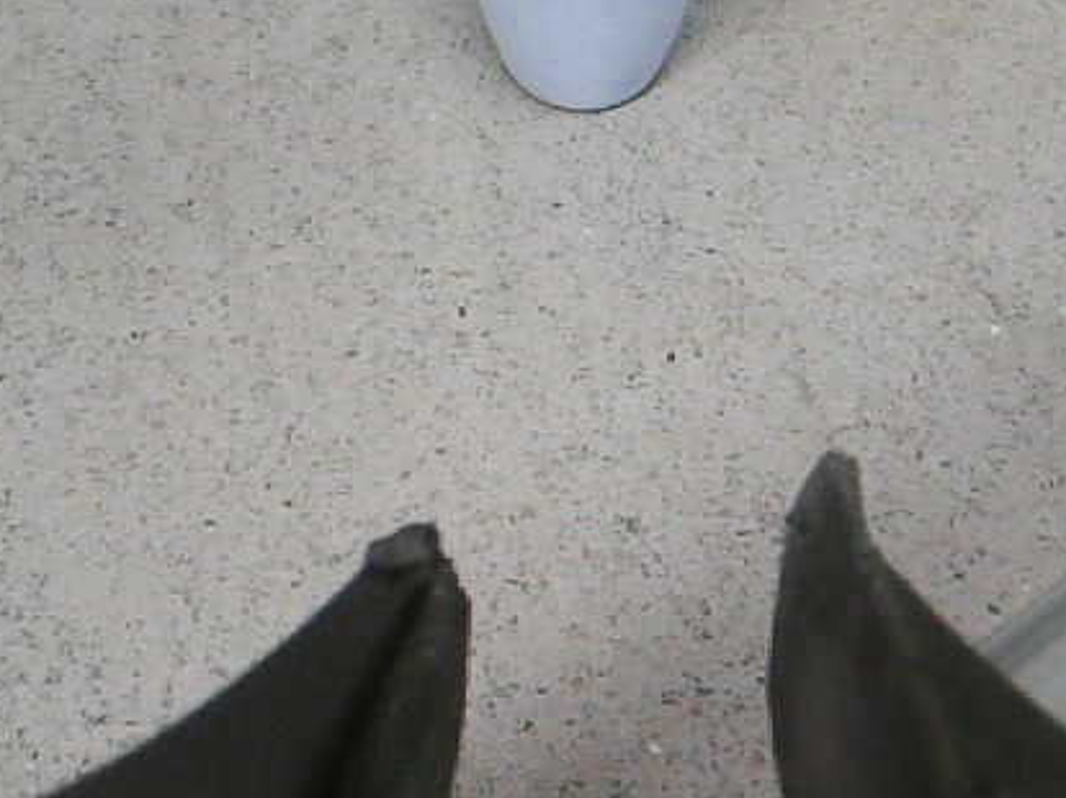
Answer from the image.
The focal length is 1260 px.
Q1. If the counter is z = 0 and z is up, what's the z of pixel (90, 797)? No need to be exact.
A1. 0.24m

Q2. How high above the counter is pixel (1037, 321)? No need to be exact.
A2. 0.00m

